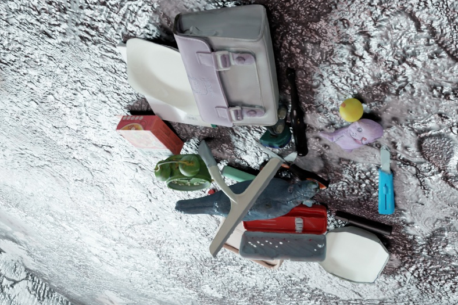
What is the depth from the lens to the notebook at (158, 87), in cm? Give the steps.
Edge pixels: (117, 46), (210, 126)
True span across the line of sight ≈ 24.5 cm
Span in the image = √((210 − 117)² + (126 − 46)²) = 123 px
Focal length ≈ 530 px
Depth = focal length × true span / span in the image = 530 × 24.5 / 123 = 105.6 cm
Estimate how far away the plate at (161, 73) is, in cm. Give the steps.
Edge pixels: (127, 40), (198, 115)
True span across the line of sight ≈ 19.2 cm
Span in the image = √((198 − 127)² + (115 − 40)²) = 103 px
Depth = focal length × true span / span in the image = 530 × 19.2 / 103 = 98.8 cm
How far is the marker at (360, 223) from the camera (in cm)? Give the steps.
Edge pixels: (335, 214), (392, 231)
True span across the line of sight ≈ 13.4 cm
Span in the image = √((392 − 335)² + (231 − 214)²) = 59 px
Depth = focal length × true span / span in the image = 530 × 13.4 / 59 = 120.4 cm
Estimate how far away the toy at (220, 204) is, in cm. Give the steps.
Edge pixels: (175, 205), (318, 191)
True span across the line of sight ≈ 30.9 cm
Span in the image = √((318 − 175)² + (205 − 191)²) = 144 px
Depth = focal length × true span / span in the image = 530 × 30.9 / 144 = 113.7 cm
